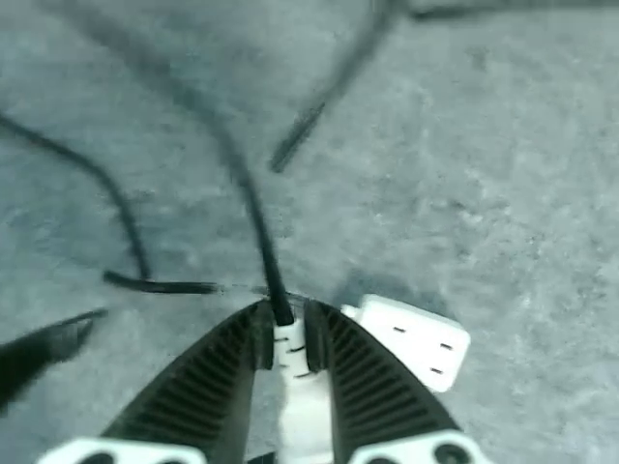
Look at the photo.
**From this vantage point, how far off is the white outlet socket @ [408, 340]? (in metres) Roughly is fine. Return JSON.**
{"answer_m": 0.19}

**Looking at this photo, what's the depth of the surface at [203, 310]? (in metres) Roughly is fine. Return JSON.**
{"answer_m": 0.22}

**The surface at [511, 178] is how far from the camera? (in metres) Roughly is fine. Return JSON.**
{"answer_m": 0.20}

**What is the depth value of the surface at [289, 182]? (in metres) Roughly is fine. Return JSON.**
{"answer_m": 0.21}

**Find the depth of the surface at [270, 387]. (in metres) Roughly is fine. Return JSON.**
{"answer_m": 0.22}

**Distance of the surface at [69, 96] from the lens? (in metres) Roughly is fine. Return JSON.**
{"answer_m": 0.22}

